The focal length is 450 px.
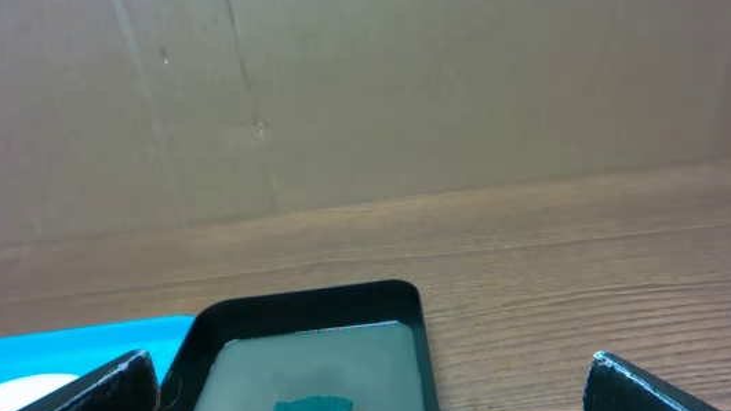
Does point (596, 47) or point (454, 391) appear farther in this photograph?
point (596, 47)

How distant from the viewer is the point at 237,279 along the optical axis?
0.500 m

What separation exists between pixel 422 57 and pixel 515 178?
0.697 feet

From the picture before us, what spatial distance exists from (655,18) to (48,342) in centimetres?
75.5

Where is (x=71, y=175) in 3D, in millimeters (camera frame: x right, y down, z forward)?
(-425, -43, 644)

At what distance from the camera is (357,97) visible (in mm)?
589

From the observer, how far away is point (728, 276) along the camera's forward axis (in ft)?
1.252

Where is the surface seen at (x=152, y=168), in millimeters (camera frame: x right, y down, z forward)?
(-302, -52, 635)

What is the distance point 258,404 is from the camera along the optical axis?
326mm

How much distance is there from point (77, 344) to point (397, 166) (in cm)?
42.0

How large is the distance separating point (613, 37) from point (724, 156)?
23.8 cm

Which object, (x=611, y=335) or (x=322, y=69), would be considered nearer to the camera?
(x=611, y=335)

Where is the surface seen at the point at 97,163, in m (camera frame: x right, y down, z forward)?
(-0.381, -0.060, 0.635)

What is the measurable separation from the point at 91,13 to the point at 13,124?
0.203 m

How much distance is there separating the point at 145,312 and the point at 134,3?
37.6cm

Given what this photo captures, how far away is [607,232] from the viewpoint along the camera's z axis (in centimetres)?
47.4

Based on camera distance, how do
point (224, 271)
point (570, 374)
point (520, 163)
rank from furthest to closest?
point (520, 163) > point (224, 271) > point (570, 374)

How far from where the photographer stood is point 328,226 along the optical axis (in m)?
0.584

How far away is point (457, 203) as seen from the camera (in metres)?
0.591

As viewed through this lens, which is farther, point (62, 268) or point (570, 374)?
point (62, 268)

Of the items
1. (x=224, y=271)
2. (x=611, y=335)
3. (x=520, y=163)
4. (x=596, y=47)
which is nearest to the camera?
(x=611, y=335)

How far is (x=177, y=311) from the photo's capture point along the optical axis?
1.512 ft

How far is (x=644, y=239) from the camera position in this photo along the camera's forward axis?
1.479ft
